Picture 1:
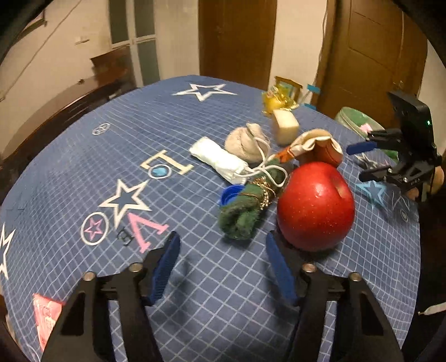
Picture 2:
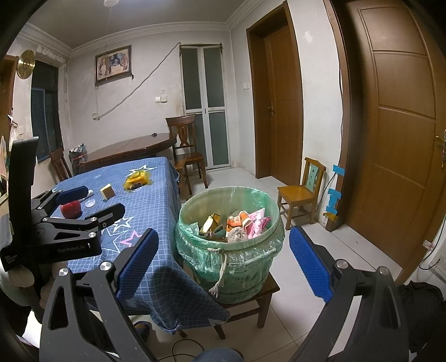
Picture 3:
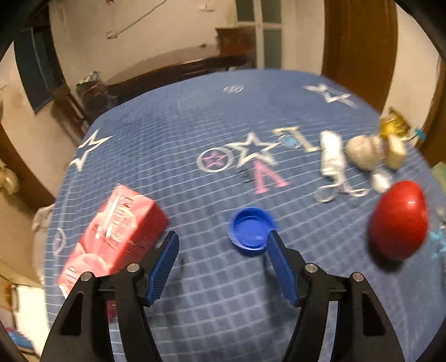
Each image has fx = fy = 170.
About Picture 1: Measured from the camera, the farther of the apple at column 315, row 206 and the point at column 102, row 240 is the point at column 102, row 240.
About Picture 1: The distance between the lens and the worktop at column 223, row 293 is 0.122 m.
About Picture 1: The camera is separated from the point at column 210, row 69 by 1.692 m.
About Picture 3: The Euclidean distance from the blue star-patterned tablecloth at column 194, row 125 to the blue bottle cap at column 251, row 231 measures 0.214 m.
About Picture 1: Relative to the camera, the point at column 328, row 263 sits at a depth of 0.135 m.
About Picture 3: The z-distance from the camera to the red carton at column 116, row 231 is 0.125 m.
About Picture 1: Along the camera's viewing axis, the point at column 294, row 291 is 0.061 m out.
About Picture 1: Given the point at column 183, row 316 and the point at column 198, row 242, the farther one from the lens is the point at column 198, row 242.
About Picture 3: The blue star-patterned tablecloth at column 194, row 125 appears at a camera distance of 0.289 m.
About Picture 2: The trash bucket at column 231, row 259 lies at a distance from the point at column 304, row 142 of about 1.307 m.
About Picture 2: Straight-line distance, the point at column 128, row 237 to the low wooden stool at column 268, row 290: 0.387 m.
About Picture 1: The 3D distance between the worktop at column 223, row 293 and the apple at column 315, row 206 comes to 0.100 m.
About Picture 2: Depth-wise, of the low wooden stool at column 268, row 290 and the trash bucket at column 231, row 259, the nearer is the trash bucket.
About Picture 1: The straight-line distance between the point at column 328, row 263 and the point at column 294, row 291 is 0.110 m.
